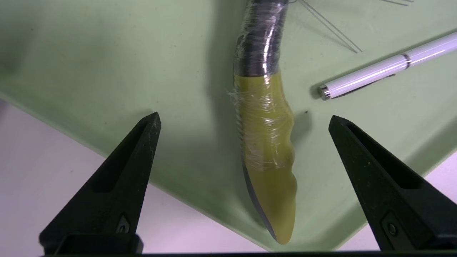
Hey, how wide's the green handle?

Best guess: 0.026 m.

Estimate the distance between the camera and the green handle.

Close to 0.112 m.

